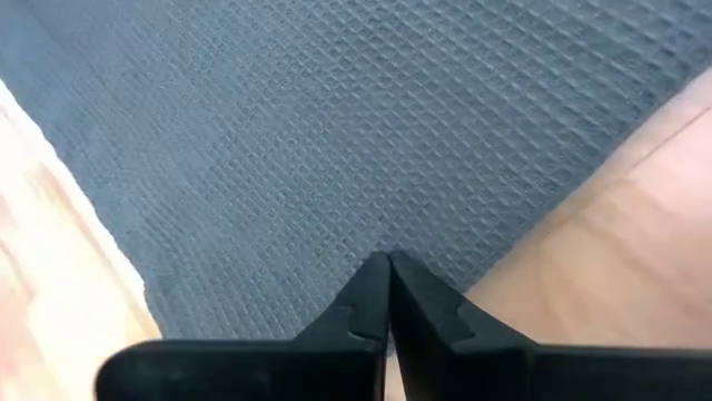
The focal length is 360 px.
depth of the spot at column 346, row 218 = 11.5 cm
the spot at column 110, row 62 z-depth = 16.0 cm
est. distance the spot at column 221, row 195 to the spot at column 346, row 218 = 5.3 cm
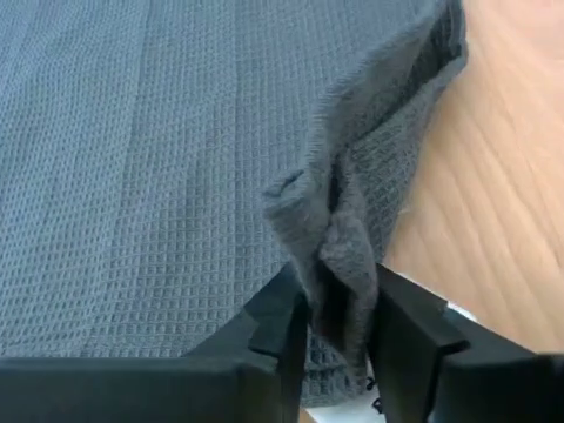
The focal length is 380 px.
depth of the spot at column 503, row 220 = 11.6 cm
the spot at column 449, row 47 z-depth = 14.0 cm
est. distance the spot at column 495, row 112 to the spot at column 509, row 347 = 9.9 cm
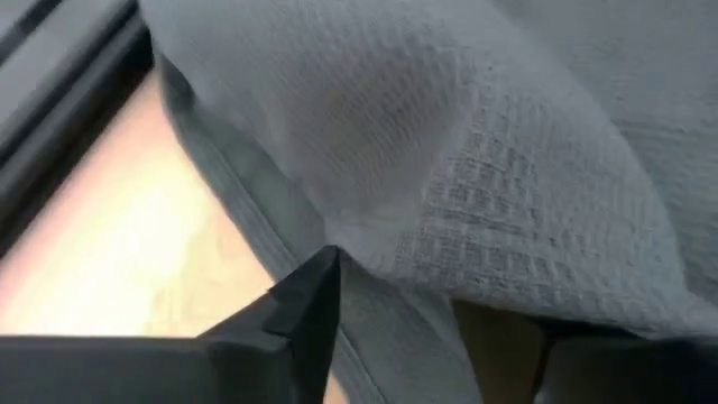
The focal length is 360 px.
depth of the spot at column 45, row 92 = 15.4 cm
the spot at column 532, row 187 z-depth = 7.4 cm
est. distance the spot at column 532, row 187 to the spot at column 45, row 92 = 19.3 cm
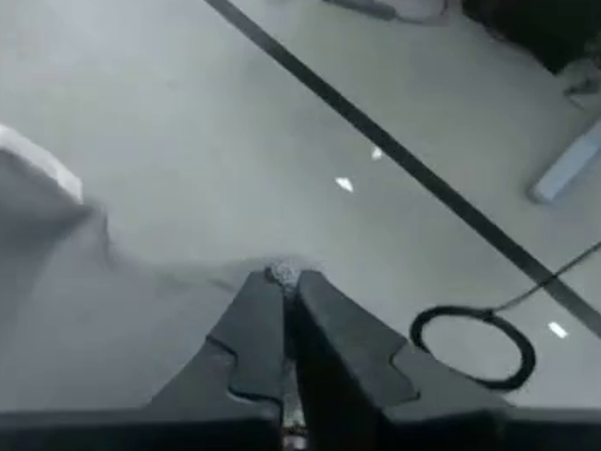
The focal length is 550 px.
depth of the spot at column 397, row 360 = 7.2 cm
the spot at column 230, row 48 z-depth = 184.6 cm
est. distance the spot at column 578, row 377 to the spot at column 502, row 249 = 39.8 cm
